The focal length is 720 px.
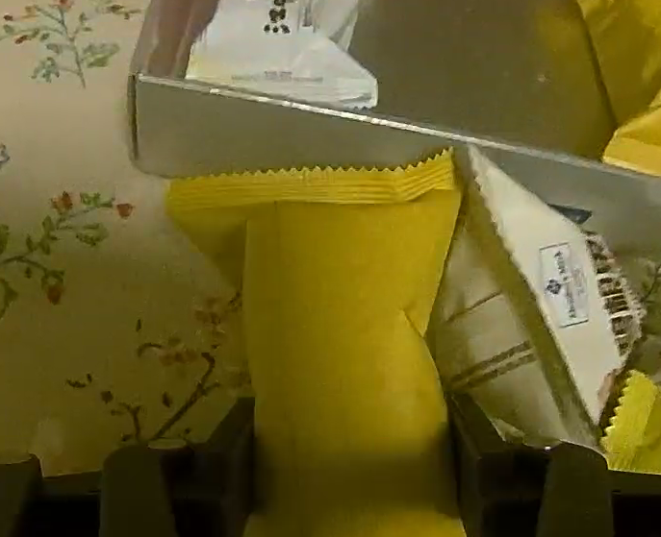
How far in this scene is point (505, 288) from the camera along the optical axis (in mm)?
169

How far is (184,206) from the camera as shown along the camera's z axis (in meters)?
0.155

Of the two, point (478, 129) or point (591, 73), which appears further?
point (591, 73)

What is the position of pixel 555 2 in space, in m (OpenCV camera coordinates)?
(0.097, -0.115, 0.287)

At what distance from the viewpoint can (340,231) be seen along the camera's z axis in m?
0.145

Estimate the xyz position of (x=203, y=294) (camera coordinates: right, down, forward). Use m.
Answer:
(-0.036, 0.007, 0.200)

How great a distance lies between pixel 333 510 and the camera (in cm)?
11.9

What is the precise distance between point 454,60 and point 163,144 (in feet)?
0.389

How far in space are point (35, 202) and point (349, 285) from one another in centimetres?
11.0

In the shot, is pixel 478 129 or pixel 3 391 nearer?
pixel 3 391

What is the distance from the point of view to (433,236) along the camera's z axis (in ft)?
0.493

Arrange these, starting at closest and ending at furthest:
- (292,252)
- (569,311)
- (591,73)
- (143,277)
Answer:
(292,252) < (569,311) < (143,277) < (591,73)

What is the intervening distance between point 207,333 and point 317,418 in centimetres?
7.7

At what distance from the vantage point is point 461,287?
0.175 metres

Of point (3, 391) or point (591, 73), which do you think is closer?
point (3, 391)

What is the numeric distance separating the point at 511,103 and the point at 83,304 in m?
0.165

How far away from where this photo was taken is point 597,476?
0.091 metres

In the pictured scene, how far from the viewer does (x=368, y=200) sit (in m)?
0.150

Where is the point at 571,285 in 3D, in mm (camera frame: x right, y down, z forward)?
(58, 4, 168)

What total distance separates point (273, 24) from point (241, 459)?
151 mm

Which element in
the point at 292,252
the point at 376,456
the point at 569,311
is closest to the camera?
the point at 376,456

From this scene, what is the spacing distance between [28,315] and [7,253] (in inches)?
0.79

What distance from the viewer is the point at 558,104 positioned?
25.9cm
